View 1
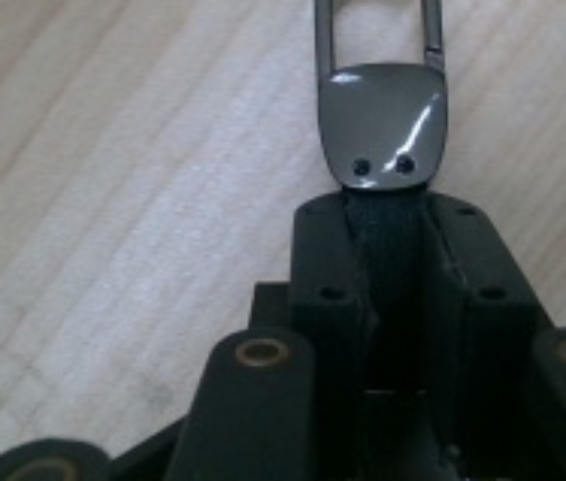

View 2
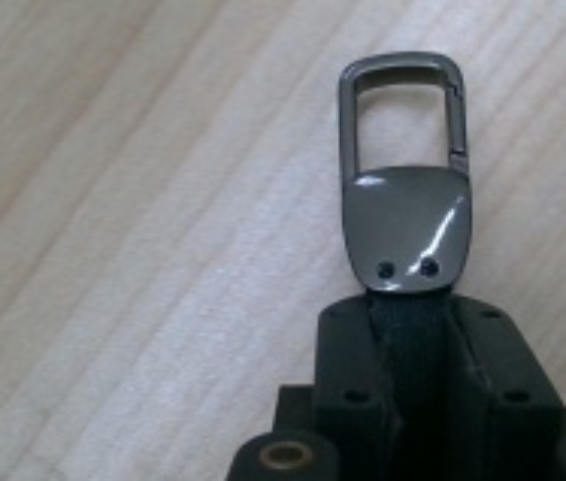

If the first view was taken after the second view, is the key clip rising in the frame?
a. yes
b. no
a.
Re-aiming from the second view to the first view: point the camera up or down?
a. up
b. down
b.
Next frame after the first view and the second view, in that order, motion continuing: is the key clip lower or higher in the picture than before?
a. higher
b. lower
b.
